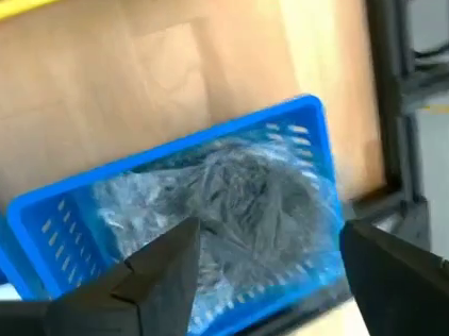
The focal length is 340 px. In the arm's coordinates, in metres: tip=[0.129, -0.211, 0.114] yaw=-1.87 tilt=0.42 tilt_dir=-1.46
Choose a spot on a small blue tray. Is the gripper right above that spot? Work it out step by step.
Small blue tray: pixel (312, 127)
Going straight down, the gripper lands at: (196, 178)
Error right in the picture ≈ 0.060 m
Error up in the picture ≈ 0.027 m
Picture right, in the arm's axes = (cos(yaw), sin(yaw)) = (cos(-1.87), sin(-1.87)) = (-0.295, -0.956)
Picture up, in the arm's axes = (-sin(yaw), cos(yaw)) = (0.956, -0.295)
Move = error right × picture right + error up × picture up = 0.060 × (-0.295, -0.956) + 0.027 × (0.956, -0.295) = (0.008, -0.065) m
Target = tip + move = (0.129, -0.211) + (0.008, -0.065) = (0.137, -0.276) m
Length of the move = √(0.008² + (-0.065)²) = 0.065 m
Lined up (within 0.02 m)? 0.065 ≥ 0.02, so no
